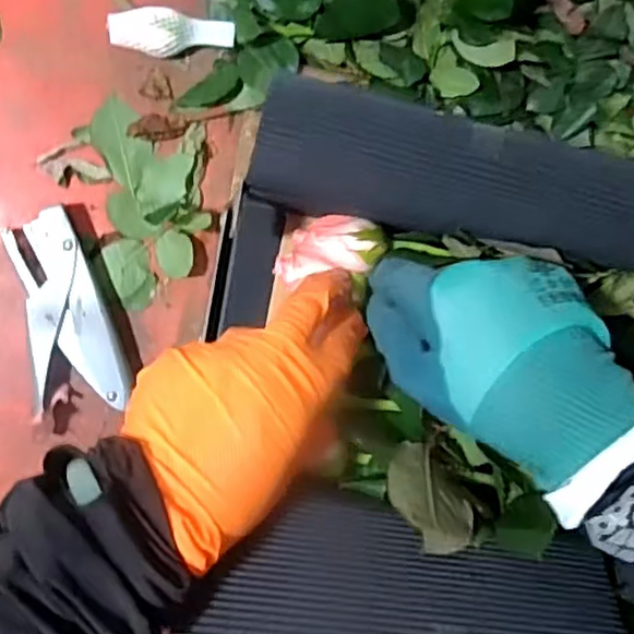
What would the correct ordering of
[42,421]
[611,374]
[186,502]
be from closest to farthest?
[186,502] → [611,374] → [42,421]

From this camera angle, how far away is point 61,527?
10.59 inches

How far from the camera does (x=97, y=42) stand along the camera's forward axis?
0.49 m

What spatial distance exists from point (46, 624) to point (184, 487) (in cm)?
7.0

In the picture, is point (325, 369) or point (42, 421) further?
point (42, 421)

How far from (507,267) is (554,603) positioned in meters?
0.16

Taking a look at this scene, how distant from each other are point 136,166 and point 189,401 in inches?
9.92

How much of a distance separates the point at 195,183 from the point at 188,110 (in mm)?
52

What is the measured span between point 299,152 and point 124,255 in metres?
0.22

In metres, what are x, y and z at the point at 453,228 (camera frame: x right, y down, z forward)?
(0.066, -0.044, 0.355)

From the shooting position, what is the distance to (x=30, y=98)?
0.48m

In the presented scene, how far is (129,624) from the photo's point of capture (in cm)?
27.3

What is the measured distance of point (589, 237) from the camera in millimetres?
350

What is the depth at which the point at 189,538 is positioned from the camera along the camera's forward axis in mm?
285

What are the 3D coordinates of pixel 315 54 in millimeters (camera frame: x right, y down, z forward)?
(-2, -189, 501)

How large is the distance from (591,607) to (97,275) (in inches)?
14.21

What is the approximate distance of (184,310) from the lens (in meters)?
0.51

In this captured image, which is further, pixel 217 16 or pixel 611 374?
pixel 217 16

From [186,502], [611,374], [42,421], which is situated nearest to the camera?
[186,502]

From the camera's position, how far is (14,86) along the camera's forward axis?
1.579 feet

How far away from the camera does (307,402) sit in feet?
1.06

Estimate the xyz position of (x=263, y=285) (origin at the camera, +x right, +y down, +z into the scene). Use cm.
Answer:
(-3.2, -1.9, 41.2)
